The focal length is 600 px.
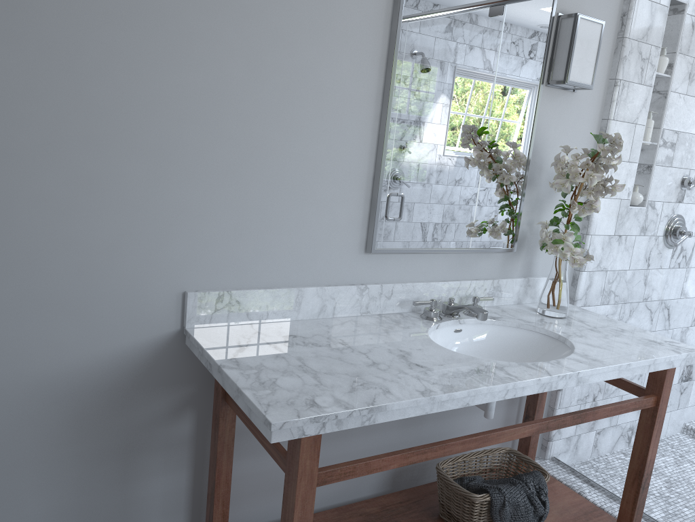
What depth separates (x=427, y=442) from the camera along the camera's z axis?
2.42 m

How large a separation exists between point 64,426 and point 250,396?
0.66 meters

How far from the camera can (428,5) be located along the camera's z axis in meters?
1.93

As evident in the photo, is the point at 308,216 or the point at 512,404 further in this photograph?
the point at 512,404

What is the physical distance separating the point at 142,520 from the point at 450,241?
1.38 metres

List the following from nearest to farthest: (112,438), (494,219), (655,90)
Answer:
(112,438)
(494,219)
(655,90)

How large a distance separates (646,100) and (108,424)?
5387 mm

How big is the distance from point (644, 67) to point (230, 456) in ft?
17.7

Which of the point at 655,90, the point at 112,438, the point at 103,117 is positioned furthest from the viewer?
the point at 655,90

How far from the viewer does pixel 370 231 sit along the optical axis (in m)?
2.03

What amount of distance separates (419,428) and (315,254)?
89cm

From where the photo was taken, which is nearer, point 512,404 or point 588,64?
point 588,64

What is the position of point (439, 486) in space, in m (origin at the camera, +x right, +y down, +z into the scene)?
(0.33, 0.81, 2.18)

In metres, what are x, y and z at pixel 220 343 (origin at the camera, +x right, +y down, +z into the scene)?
(-0.35, 0.23, 1.67)

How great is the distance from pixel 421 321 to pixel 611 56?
4.54 ft

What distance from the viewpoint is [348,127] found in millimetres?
1913

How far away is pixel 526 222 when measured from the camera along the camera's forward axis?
243 centimetres

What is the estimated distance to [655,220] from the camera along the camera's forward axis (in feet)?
16.6

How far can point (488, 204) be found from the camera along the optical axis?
89.1 inches

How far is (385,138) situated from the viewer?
196 cm

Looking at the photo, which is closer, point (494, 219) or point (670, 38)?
point (494, 219)

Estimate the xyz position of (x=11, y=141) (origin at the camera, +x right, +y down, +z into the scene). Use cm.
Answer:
(-81, -29, 145)

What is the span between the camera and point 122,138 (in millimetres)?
1576
